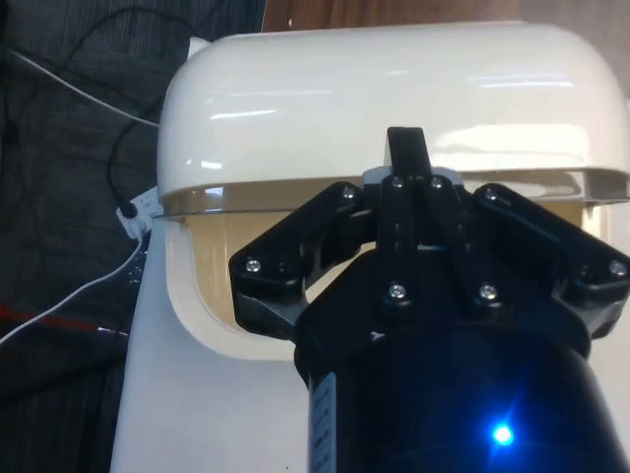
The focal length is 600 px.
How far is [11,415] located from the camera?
1.44 m

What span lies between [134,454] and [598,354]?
479 millimetres

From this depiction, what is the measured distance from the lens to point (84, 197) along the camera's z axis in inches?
58.63

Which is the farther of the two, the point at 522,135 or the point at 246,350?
the point at 246,350

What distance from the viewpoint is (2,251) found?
1496 millimetres

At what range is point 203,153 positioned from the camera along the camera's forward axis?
36.9 cm

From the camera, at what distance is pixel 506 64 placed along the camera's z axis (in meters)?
0.38

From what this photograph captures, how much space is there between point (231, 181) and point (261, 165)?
0.02 metres

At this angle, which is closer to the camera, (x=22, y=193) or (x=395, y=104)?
(x=395, y=104)

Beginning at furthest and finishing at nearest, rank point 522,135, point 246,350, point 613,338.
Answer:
point 613,338
point 246,350
point 522,135

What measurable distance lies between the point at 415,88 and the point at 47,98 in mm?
1376

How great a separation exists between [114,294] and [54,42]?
640 mm

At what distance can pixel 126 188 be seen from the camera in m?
1.48

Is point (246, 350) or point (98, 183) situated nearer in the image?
point (246, 350)

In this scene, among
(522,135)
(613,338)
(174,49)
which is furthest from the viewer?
(174,49)

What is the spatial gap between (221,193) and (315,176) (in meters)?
0.06

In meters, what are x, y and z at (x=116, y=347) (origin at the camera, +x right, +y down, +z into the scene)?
(-0.484, 0.243, 1.457)

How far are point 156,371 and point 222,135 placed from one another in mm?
348

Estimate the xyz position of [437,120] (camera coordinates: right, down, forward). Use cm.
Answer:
(7.5, -7.8, 37.1)

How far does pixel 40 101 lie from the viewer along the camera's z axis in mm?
1510

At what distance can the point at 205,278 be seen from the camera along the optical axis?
1.665 ft

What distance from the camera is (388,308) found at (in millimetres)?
136

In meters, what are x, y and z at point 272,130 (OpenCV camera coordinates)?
(-0.028, -0.072, 0.370)
